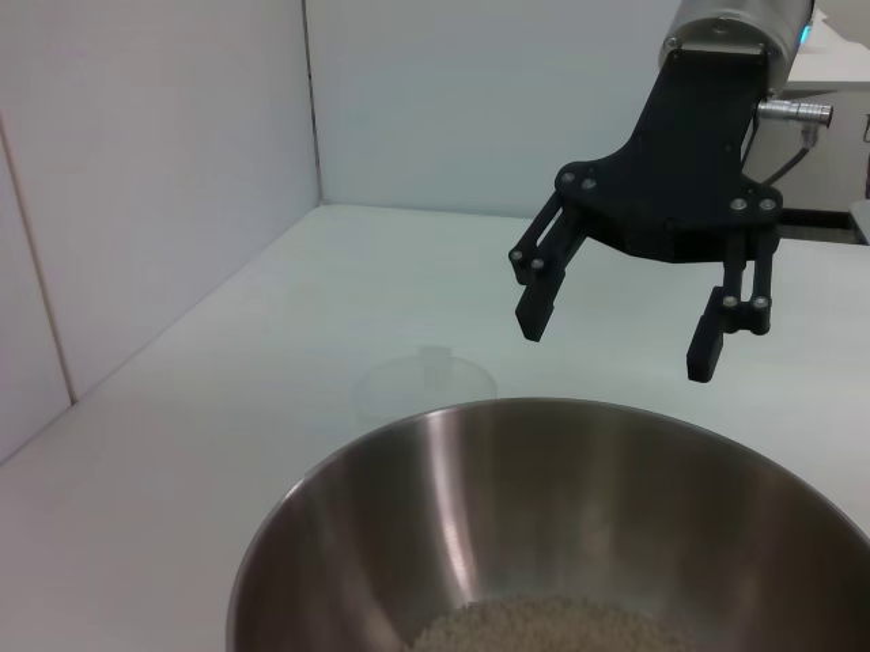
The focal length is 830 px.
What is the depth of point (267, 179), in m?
0.76
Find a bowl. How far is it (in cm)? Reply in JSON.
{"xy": [639, 512], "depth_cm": 35.2}
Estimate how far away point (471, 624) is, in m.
0.36
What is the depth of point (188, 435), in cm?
51.0
